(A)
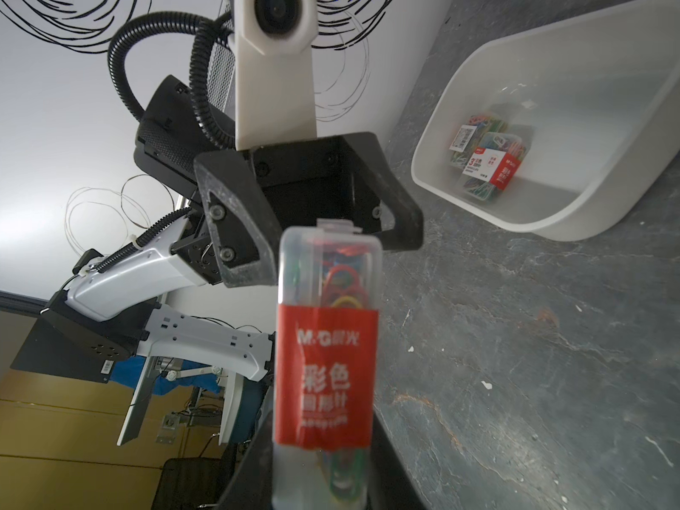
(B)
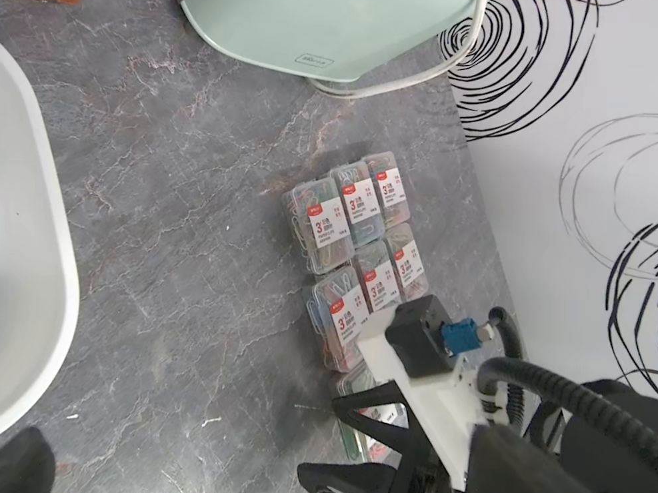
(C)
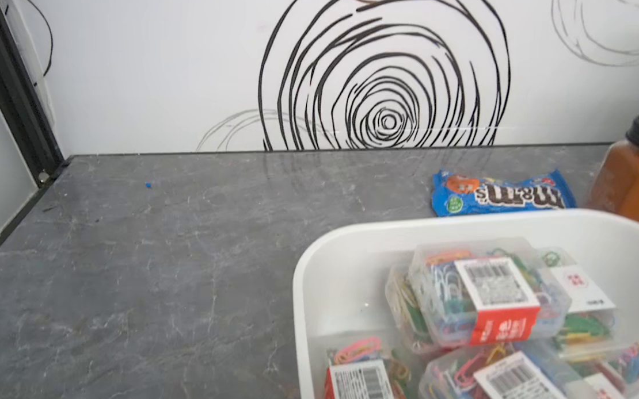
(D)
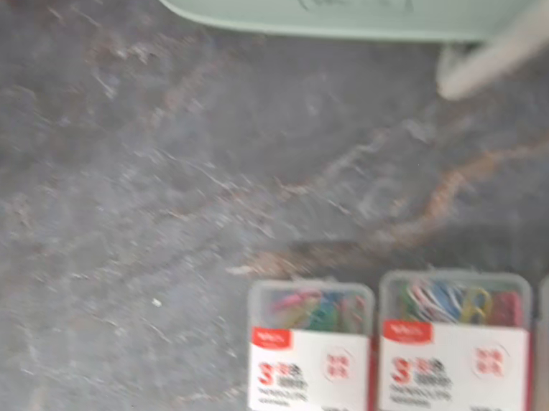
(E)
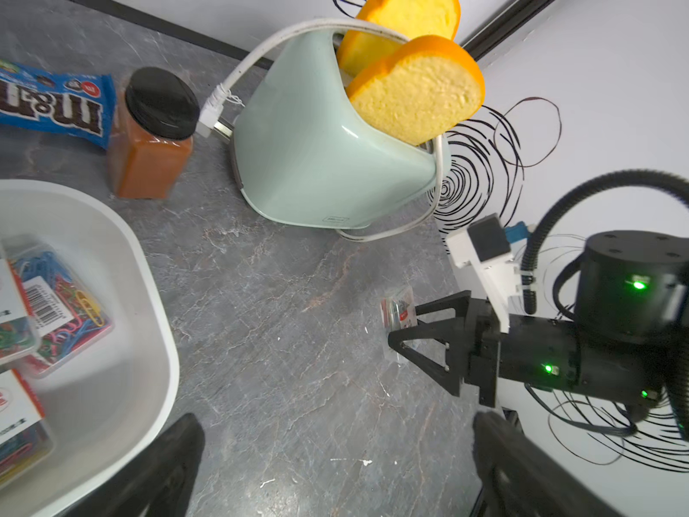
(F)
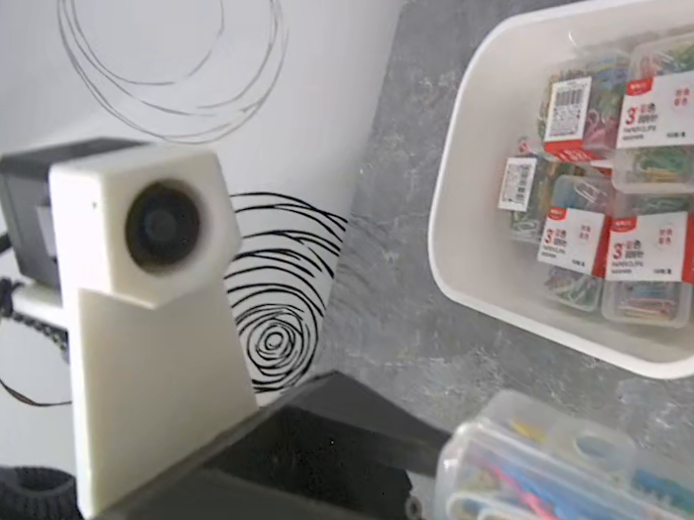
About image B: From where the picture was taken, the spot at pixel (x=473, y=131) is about 29.2 inches away.
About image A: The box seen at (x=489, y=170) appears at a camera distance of 13.2 inches.
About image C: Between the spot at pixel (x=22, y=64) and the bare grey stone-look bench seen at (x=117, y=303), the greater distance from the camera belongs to the spot at pixel (x=22, y=64).
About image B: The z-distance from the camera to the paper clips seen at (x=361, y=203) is 16.4 inches.
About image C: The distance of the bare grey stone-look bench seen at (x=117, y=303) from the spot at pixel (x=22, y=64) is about 12.5 inches.
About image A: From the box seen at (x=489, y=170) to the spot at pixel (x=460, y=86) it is 5.1 inches.
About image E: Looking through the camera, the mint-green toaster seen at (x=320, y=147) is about 9.9 inches away.
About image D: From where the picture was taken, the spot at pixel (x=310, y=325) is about 7.4 inches away.
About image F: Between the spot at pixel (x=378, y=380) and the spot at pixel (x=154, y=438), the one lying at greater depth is the spot at pixel (x=378, y=380).
